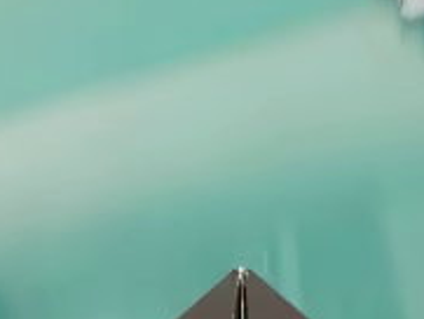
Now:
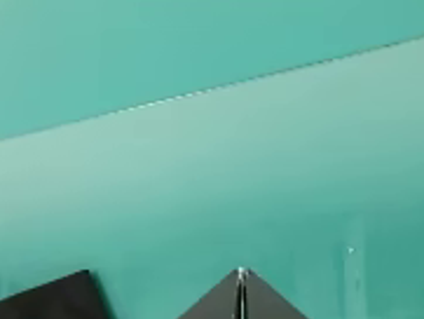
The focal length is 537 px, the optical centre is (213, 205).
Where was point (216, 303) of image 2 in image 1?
on the gripper
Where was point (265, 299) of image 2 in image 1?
on the gripper
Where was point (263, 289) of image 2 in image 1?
on the gripper
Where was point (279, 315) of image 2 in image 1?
on the gripper
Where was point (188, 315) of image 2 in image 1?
on the gripper
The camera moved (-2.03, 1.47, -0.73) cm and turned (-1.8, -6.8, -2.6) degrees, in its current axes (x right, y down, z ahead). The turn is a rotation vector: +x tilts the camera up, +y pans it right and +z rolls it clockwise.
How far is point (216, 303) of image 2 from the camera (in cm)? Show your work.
Match in image 1: it moves with the camera, so can't triangulate
Depth: about 13.8 cm
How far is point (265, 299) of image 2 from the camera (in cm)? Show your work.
Match in image 1: it moves with the camera, so can't triangulate
Depth: about 14.0 cm
